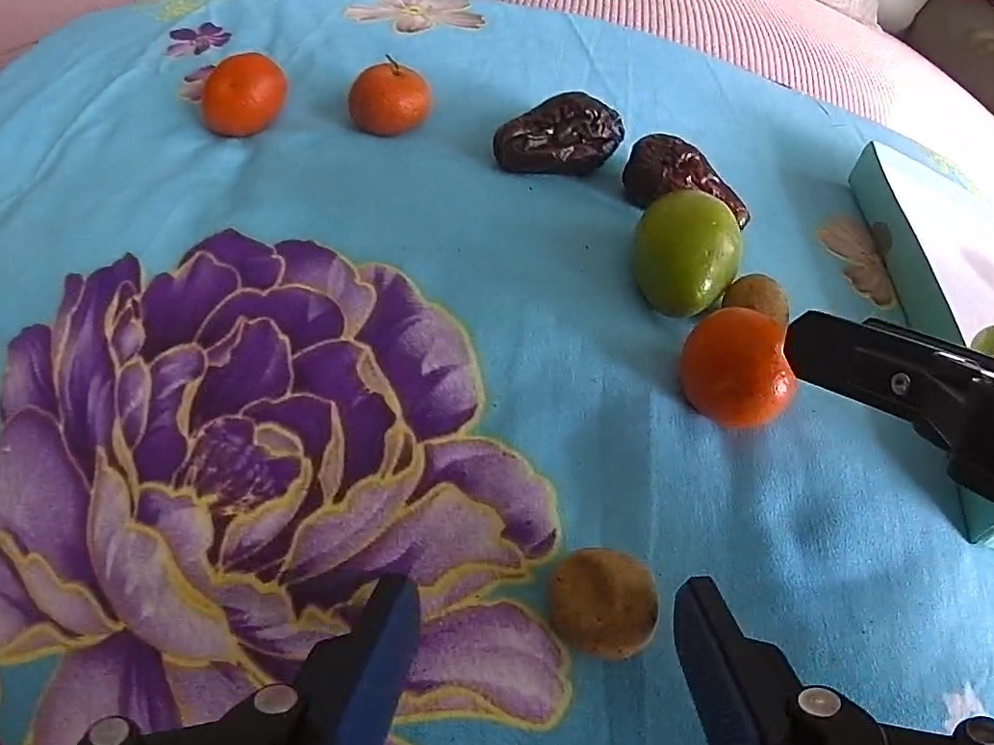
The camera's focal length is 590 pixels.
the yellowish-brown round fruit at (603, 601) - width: 25 mm.
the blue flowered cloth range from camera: 128 mm.
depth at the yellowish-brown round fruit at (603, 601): 120 mm.
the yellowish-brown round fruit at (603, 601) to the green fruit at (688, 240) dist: 119 mm.
